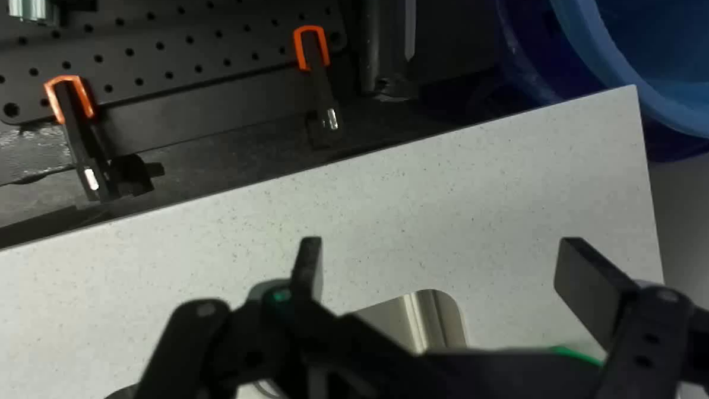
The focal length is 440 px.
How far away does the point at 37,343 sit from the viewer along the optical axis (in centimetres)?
38.9

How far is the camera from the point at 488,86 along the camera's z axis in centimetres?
72.4

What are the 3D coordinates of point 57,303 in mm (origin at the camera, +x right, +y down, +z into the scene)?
(-265, 93, 389)

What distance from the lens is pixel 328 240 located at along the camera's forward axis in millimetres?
432

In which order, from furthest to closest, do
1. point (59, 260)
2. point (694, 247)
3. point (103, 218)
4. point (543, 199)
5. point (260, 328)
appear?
point (694, 247) > point (543, 199) > point (103, 218) > point (59, 260) > point (260, 328)

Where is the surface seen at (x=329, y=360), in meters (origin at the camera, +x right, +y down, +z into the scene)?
(-0.005, 0.033, 0.089)

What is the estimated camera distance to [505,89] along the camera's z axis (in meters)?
0.711

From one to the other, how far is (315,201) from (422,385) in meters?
0.354

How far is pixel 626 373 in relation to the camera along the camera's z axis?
7.9 cm

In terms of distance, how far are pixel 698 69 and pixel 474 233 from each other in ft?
1.707

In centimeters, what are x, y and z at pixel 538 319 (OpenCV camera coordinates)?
(20.6, 13.4, 48.9)

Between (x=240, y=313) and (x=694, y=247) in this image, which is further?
(x=694, y=247)

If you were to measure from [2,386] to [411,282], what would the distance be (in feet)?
1.261

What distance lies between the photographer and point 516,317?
48.3 cm

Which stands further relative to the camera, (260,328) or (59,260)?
(59,260)

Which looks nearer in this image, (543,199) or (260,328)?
(260,328)

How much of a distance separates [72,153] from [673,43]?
2.822 feet

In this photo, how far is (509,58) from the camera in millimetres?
645

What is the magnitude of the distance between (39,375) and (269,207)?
252 millimetres

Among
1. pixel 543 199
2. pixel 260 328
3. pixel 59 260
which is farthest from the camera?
pixel 543 199

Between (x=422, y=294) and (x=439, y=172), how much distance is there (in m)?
0.140

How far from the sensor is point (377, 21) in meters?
0.395

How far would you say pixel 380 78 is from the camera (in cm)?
39.5
